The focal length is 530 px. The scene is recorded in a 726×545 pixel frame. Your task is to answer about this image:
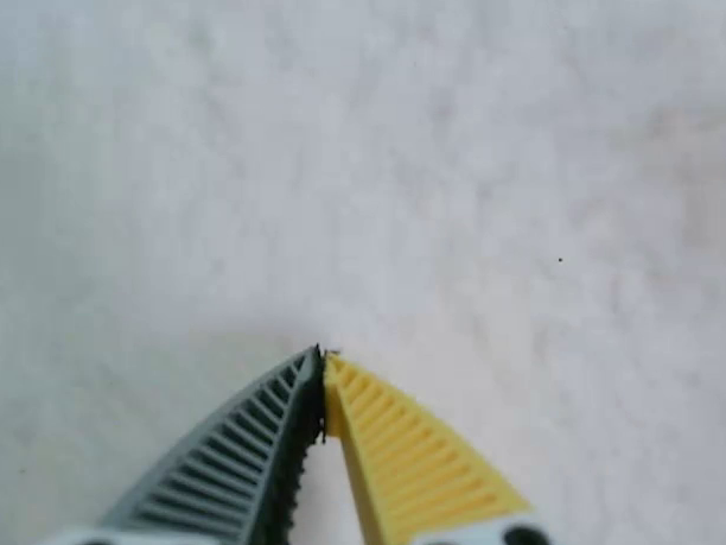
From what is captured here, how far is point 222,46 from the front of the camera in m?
0.160

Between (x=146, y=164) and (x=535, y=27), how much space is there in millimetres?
119

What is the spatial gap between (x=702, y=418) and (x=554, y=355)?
0.039 meters

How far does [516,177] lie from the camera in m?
0.149

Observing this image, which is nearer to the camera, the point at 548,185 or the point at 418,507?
the point at 418,507

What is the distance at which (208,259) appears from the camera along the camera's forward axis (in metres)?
0.149

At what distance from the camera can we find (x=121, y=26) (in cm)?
16.2

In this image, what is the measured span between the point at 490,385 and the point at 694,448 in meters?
0.052

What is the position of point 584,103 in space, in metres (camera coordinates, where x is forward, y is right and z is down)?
(0.151, 0.062, -0.047)

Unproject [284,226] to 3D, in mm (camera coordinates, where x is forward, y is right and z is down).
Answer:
(149, -22, -13)

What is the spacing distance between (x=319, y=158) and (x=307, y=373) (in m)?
0.064

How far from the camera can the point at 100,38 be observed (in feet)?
0.532

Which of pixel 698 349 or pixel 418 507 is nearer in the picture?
pixel 418 507

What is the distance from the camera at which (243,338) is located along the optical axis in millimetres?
144

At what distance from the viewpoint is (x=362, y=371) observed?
12.0cm

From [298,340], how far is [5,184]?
0.097 m

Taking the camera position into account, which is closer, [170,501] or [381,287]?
[170,501]

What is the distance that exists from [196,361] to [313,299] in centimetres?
3.6

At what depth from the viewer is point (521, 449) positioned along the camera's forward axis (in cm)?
13.7

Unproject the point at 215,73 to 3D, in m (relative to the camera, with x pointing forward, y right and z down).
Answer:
(0.158, -0.043, -0.058)

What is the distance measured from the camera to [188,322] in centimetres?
14.6
